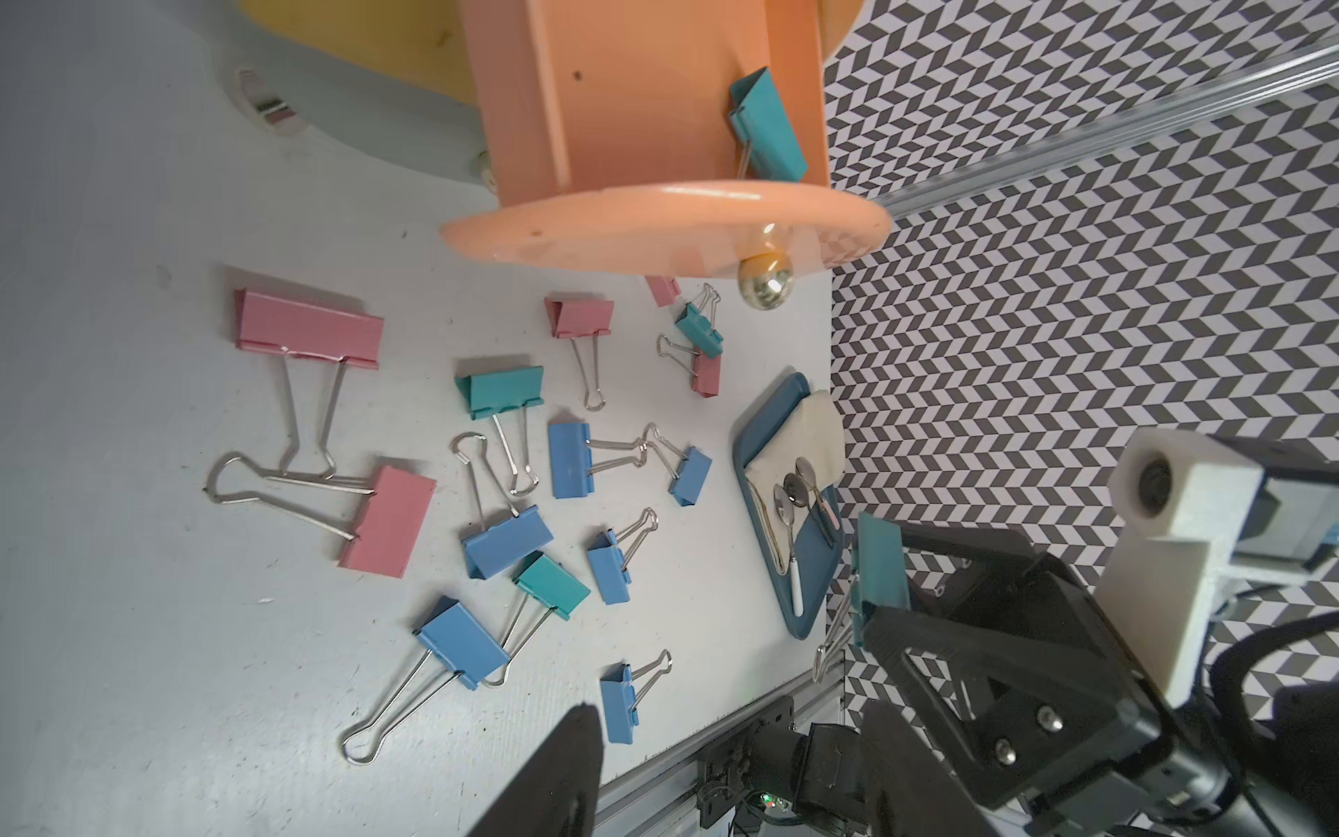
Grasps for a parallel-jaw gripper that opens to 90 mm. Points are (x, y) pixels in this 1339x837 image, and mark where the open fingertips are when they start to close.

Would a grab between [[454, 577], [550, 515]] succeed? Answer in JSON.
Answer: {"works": true}

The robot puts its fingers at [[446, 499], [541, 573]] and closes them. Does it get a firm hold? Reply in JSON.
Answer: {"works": false, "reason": "blocked"}

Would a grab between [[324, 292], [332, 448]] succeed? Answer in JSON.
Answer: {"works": true}

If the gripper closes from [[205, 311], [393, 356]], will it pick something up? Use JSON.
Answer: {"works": true}

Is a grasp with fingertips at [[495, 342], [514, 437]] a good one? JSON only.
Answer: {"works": true}

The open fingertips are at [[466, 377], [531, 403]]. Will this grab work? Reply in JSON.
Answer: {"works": false, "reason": "too_narrow"}

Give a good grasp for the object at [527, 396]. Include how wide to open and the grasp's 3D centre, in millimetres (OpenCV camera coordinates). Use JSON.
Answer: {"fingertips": [[495, 352], [506, 429]], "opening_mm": 49, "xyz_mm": [-136, -32, 314]}

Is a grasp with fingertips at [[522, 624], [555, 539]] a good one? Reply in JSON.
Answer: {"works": true}

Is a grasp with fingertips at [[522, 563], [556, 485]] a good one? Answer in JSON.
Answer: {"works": false, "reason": "finger_hits_object"}

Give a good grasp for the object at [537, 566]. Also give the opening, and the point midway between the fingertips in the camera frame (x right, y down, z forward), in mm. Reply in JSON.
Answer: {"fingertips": [[522, 617], [564, 557]], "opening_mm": 49, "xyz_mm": [-115, 97, 337]}

